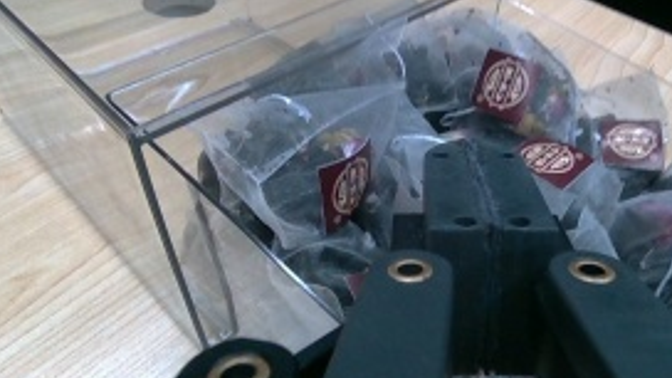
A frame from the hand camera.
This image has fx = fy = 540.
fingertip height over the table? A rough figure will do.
12cm
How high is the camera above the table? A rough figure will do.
20cm
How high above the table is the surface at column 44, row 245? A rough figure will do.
0cm
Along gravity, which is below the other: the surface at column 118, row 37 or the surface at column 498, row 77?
the surface at column 118, row 37
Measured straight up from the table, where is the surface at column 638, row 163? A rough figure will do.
9cm
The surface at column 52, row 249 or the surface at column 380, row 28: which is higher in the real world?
the surface at column 380, row 28
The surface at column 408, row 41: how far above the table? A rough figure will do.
11cm
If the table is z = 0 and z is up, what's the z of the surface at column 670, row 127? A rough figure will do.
9cm
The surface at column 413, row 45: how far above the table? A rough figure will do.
10cm
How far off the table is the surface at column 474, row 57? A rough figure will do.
10cm
